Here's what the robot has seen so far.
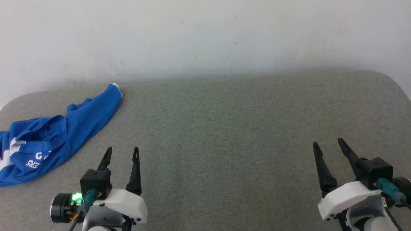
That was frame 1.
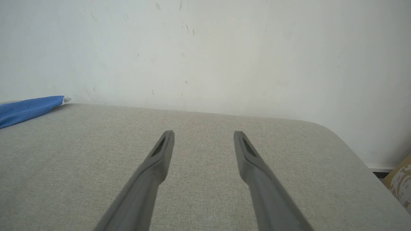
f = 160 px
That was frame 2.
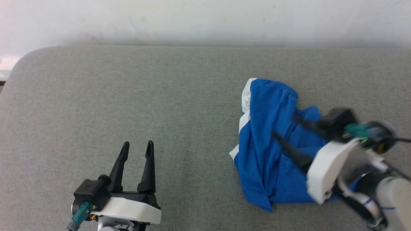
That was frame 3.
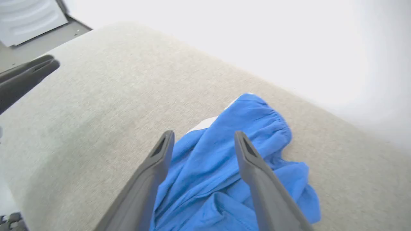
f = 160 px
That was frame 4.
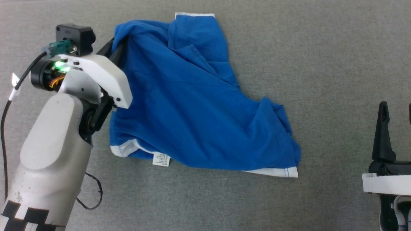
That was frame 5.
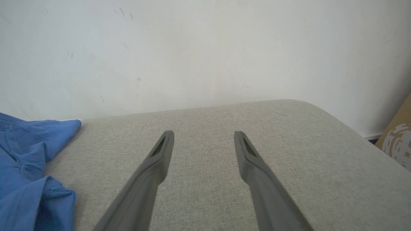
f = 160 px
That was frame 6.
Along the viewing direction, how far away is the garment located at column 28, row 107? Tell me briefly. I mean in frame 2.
Around 38.8 centimeters.

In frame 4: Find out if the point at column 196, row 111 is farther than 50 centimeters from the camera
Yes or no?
no

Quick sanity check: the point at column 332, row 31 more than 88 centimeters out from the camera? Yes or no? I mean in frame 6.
no

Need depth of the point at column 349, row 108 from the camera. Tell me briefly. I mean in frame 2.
53.2 centimeters.

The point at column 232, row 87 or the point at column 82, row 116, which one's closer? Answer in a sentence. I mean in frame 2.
The point at column 82, row 116 is closest.

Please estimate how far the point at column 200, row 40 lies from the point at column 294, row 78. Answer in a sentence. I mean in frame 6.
I get 30.7 centimeters.

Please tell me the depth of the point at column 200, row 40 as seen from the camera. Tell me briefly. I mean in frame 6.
Roughly 40.6 centimeters from the viewpoint.

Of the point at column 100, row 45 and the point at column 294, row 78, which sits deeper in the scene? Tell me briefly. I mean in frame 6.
Probably the point at column 294, row 78.

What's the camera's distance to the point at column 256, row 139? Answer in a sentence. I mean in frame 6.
It's 25.2 centimeters away.

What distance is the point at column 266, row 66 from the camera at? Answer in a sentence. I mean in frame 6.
The camera is 45.7 centimeters from the point at column 266, row 66.

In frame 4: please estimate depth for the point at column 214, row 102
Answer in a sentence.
It's 31.5 centimeters away.

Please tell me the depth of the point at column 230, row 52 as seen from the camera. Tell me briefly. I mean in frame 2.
Around 47.4 centimeters.

